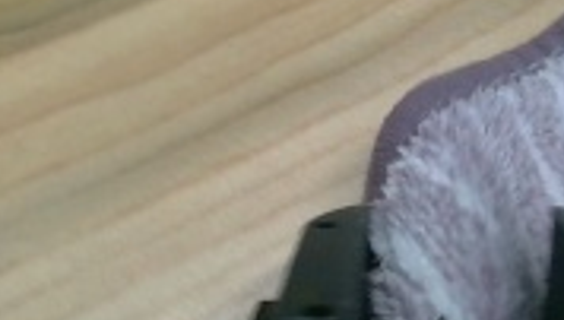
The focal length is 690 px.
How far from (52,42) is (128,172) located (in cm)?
3.9

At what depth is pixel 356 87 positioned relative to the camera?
0.142 meters

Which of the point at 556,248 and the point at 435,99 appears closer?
the point at 556,248

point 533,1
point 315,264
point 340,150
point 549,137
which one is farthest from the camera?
point 533,1

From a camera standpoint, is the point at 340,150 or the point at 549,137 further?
the point at 340,150

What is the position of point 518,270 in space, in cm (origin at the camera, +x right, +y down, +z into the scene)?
(3.3, 1.6, 9.3)

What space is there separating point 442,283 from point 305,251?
0.060ft

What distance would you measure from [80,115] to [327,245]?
0.073m

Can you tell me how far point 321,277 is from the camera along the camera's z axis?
79 mm

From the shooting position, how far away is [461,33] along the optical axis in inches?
5.91

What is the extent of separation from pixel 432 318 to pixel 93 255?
64 mm

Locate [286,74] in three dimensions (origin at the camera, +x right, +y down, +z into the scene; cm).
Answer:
(0.2, -1.7, 14.6)

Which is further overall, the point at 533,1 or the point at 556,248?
the point at 533,1

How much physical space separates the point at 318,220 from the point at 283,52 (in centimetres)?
6.2

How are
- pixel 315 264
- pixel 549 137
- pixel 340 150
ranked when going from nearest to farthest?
pixel 315 264 < pixel 549 137 < pixel 340 150

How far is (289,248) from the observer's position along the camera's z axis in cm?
12.1

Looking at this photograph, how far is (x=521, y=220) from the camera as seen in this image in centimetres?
9.8

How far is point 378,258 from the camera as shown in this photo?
0.090 meters

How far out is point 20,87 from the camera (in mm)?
148

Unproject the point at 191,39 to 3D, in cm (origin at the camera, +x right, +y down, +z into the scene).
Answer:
(-1.8, -2.5, 15.4)

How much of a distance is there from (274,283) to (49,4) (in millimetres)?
81

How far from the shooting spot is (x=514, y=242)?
0.095 meters

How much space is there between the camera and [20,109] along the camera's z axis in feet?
0.475
